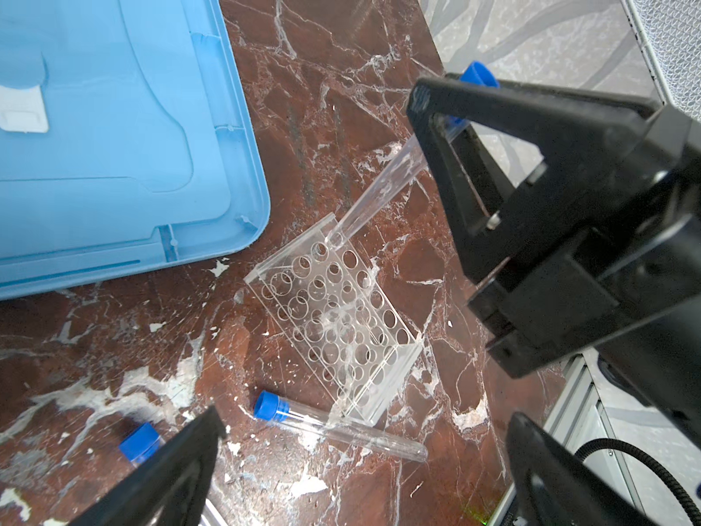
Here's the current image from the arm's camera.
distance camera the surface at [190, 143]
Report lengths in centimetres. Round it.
Maybe 22 cm.

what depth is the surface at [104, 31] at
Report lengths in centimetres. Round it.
It's roughly 20 cm from the lens.

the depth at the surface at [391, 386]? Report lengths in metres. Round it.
The surface at [391, 386] sits about 0.27 m away.

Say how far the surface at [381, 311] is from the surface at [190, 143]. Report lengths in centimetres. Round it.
Straight line: 20 cm.

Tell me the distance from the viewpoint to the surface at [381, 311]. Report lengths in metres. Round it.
0.28 m.

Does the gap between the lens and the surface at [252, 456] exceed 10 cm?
Yep

